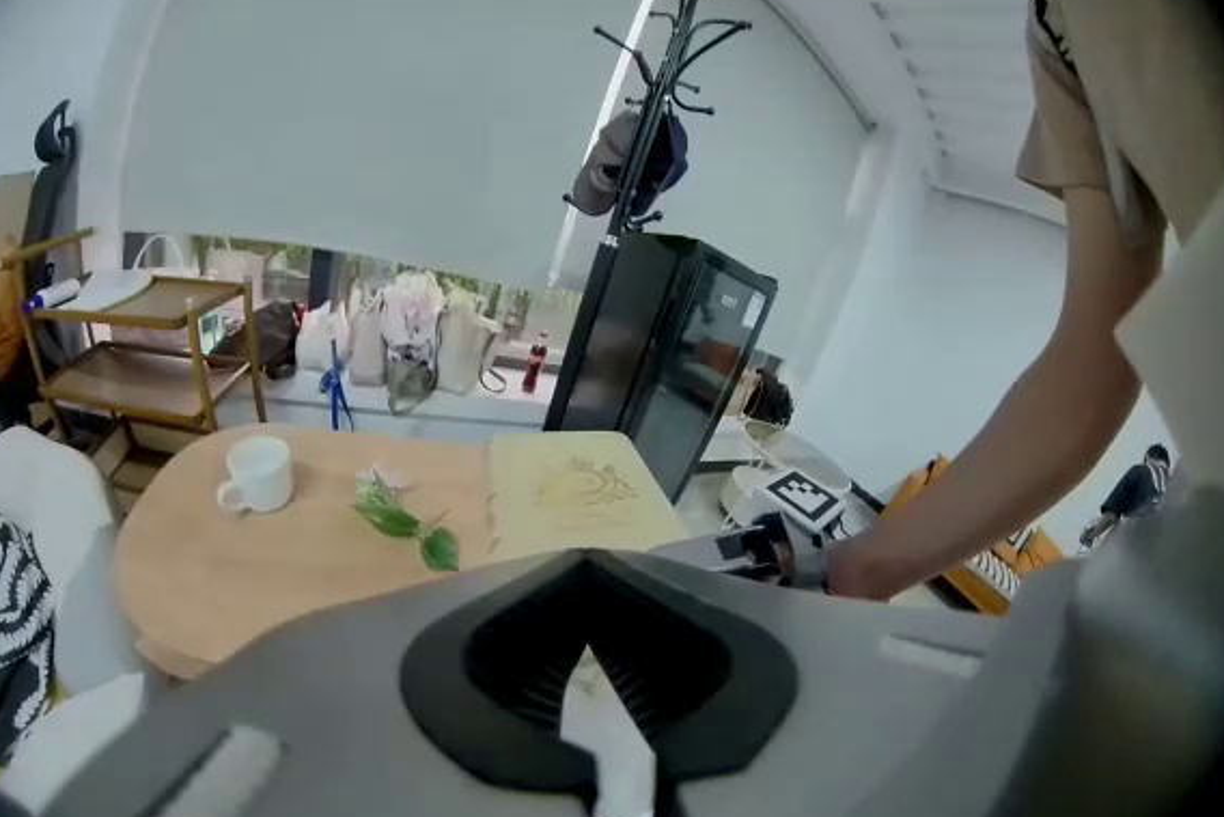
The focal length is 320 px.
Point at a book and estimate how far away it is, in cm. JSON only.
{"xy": [576, 490], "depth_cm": 27.6}
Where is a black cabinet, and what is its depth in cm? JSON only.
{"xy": [673, 365], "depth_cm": 85.0}
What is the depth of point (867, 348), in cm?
206.2
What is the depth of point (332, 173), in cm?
76.2
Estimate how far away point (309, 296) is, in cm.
91.9
